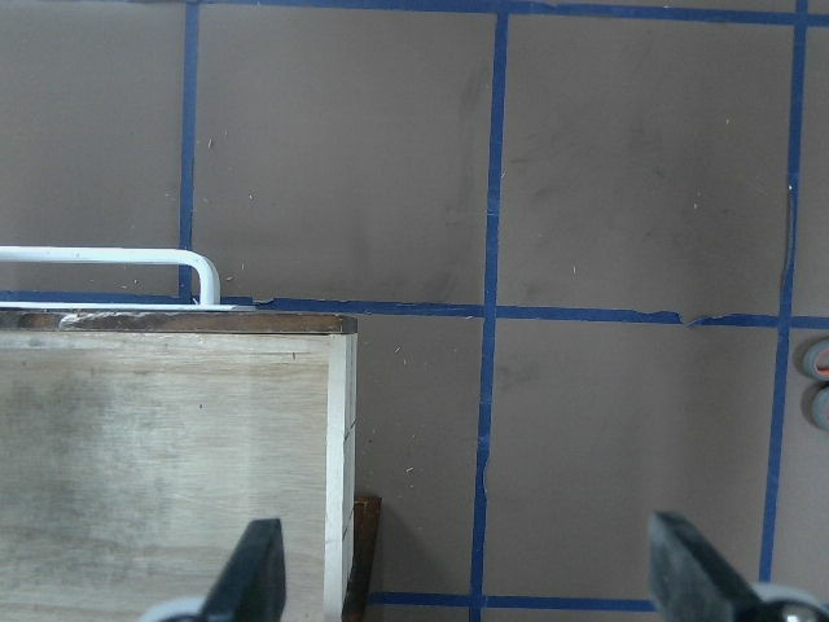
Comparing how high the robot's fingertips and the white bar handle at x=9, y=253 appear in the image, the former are lower.
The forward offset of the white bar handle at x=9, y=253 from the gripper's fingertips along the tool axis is 18.0 centimetres.
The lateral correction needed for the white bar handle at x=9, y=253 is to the left.
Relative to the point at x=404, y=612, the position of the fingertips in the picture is higher.
